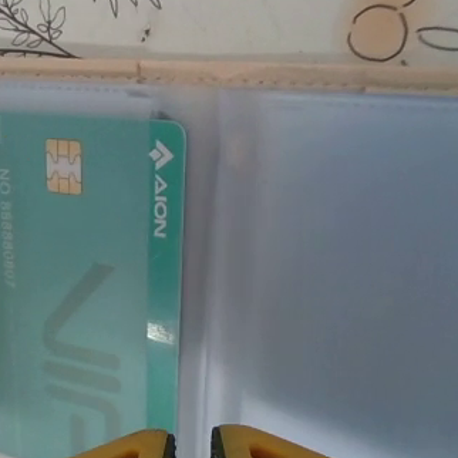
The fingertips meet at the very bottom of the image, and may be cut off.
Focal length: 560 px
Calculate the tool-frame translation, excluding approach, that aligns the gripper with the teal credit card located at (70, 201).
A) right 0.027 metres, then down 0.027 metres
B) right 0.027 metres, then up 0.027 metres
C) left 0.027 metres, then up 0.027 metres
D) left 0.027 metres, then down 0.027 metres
C) left 0.027 metres, then up 0.027 metres

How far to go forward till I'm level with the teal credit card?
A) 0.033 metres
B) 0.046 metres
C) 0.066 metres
B) 0.046 metres

